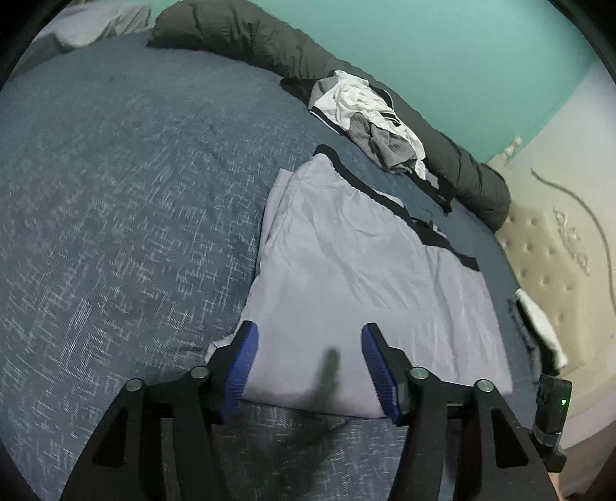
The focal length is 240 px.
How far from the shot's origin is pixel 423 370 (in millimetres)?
77

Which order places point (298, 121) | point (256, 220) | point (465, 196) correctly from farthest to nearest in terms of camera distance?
point (465, 196)
point (298, 121)
point (256, 220)

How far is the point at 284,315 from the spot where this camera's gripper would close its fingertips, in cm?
3.1

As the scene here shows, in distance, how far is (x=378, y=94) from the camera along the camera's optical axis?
22.47 inches

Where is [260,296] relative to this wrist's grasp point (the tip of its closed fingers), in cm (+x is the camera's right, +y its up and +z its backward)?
(-3.3, 1.4, -2.4)

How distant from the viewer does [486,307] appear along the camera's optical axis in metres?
0.403

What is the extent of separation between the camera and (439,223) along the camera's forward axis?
0.585 metres

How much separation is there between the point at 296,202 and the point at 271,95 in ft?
1.367

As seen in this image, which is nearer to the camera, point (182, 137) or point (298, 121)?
point (182, 137)

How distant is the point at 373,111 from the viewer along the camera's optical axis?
54.6cm

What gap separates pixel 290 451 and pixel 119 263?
17.8 cm

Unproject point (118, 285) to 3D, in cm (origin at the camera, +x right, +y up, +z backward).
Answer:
(-12.9, -1.4, -12.2)

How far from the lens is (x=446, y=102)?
33.05 inches

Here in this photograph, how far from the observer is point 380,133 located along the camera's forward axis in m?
0.567

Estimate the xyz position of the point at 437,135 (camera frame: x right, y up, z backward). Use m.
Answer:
(0.544, 0.553, -0.800)

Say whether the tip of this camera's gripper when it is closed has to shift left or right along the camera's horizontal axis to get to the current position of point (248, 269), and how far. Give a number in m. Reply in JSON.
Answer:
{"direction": "left", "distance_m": 0.051}

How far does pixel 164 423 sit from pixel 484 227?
129.2 cm

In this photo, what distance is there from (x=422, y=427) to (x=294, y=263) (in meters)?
0.145

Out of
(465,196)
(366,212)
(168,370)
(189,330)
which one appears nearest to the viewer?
(168,370)

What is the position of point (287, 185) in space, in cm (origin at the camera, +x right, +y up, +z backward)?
(-2.3, 8.2, -23.8)

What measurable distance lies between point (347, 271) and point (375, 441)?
167mm

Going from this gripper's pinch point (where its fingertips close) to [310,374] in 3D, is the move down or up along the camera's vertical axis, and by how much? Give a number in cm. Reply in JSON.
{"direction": "down", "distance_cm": 3.8}

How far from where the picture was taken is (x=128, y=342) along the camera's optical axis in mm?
111

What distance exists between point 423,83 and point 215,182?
1.150 m

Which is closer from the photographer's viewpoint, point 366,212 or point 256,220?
point 256,220

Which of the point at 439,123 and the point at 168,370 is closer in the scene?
the point at 168,370

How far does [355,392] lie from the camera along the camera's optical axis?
0.156 meters
